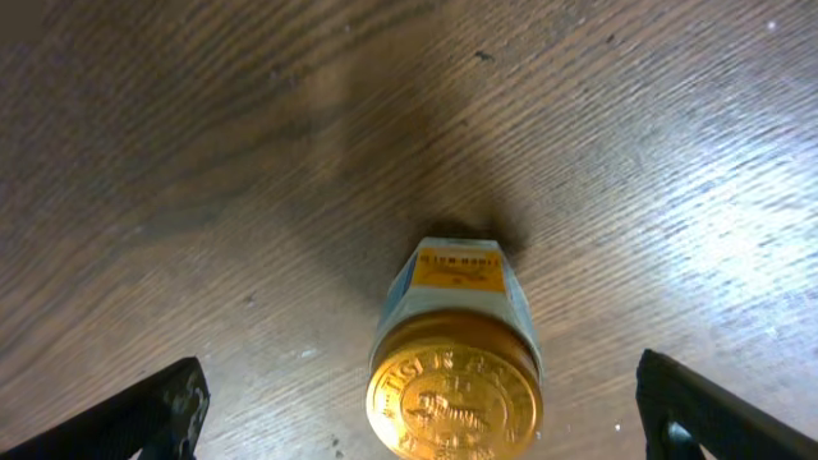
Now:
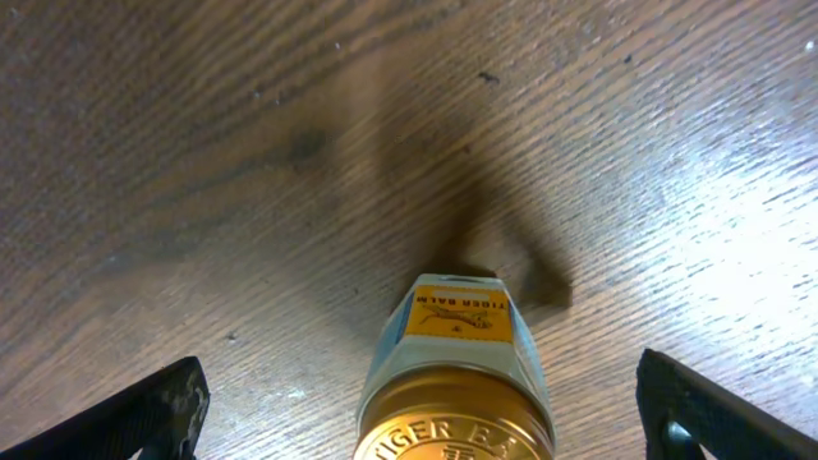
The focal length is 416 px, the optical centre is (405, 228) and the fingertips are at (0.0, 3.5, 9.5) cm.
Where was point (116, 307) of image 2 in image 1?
[143, 274]
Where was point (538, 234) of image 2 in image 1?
[530, 200]
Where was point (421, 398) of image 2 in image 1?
[425, 334]
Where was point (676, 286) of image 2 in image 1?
[654, 247]
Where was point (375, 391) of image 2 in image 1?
[384, 335]
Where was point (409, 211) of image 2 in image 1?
[414, 179]
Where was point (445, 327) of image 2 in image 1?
[446, 280]
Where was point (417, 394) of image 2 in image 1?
[422, 331]
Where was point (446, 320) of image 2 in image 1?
[447, 274]
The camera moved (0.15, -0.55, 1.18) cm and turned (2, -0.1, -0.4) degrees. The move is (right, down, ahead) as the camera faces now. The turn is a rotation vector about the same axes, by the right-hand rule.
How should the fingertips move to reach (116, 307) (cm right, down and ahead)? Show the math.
Same point in image 1: (143, 274)
Lens distortion: small
With the camera's turn undone = (143, 274) rotated by (-2, 0.1, 0.4) degrees = (142, 287)
Shift in x = 142 - 116 = 26 px
Pixels from centre = 142 - 405 = -263 px
Depth = (focal length * move right - pixels from centre * move ahead) / shift = (416 * 0.15 - (-263) * 1.18) / 26 = (62.4 - (-310.34)) / 26 = 372.74 / 26 = 14.3 cm
Right of the camera = (x - centre x) * depth / focal length = (116 - 405) * 14.3 / 416 = -9.9 cm
Down from the camera = (y - centre y) * depth / focal length = (307 - 228) * 14.3 / 416 = 2.7 cm
From the fingertips = (right, down, depth) - fingertips = (-9.9, 2.7, 14.3) - (0.0, 3.5, 9.5) = (-9.9, -0.8, 4.8) cm
Between the fingers? no
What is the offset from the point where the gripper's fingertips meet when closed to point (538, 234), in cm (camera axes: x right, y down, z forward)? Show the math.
Same point in image 1: (530, 200)
Lens distortion: small
With the camera's turn undone = (530, 200) rotated by (-2, 0.1, 0.4) degrees = (531, 215)
Shift in y = 215 - 234 = -19 px
Pixels from centre = 215 - 228 = -13 px
Depth = (focal length * move down - pixels from centre * move ahead) / shift = (416 * (-0.55) - (-13) * 1.18) / (-19) = (-228.8 - (-15.34)) / (-19) = -213.46 / (-19) = 11.2 cm
Right of the camera = (x - centre x) * depth / focal length = (538 - 405) * 11.2 / 416 = 3.6 cm
Down from the camera = (y - centre y) * depth / focal length = (234 - 228) * 11.2 / 416 = 0.2 cm
From the fingertips = (right, down, depth) - fingertips = (3.6, 0.2, 11.2) - (0.0, 3.5, 9.5) = (3.6, -3.3, 1.7) cm
Between the fingers? no
